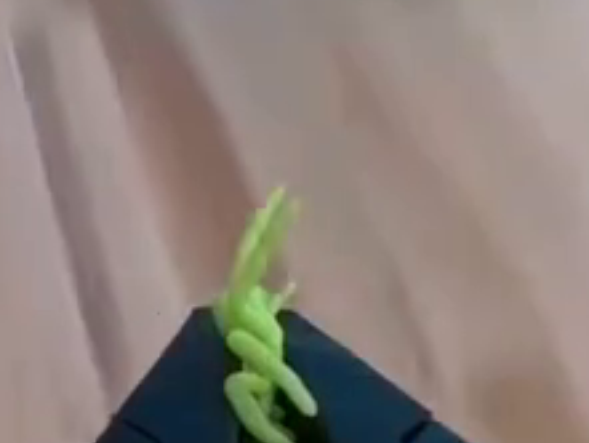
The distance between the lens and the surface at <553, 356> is 34.8 cm.
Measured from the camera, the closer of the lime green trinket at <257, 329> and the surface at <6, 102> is the lime green trinket at <257, 329>.
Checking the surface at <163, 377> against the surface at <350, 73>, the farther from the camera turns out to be the surface at <350, 73>.
